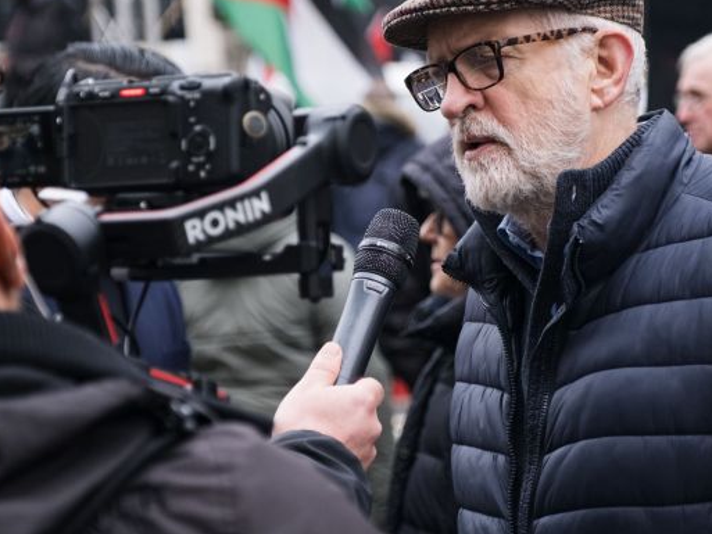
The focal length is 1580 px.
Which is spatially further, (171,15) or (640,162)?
(171,15)

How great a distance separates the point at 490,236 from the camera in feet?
8.09

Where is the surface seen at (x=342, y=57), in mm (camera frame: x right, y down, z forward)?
(-70, -1059, 7942)

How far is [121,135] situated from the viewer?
193cm

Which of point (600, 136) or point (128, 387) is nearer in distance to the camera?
point (128, 387)

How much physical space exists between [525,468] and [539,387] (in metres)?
0.12

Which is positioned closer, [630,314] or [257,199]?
[257,199]

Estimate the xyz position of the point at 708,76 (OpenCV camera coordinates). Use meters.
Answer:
(1.18, -0.63, 5.27)

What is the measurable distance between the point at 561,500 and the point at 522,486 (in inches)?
3.7

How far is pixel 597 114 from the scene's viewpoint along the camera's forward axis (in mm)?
2401

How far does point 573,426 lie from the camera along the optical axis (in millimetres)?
2277

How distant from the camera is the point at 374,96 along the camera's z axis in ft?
22.3

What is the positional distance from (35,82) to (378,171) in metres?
3.13

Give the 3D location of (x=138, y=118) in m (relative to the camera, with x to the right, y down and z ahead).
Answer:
(-0.27, -0.18, 1.93)

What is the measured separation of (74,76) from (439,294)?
5.57ft

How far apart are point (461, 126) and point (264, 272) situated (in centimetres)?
61

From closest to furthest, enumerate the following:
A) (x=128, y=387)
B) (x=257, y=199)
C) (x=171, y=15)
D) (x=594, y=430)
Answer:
(x=128, y=387) → (x=257, y=199) → (x=594, y=430) → (x=171, y=15)

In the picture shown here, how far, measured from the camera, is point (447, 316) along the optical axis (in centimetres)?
338

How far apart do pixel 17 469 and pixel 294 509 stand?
23 cm

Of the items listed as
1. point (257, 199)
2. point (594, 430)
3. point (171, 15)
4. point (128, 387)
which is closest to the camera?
point (128, 387)

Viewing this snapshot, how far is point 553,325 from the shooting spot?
2314 millimetres

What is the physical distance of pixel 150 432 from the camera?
131cm

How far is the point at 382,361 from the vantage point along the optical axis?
14.4 feet
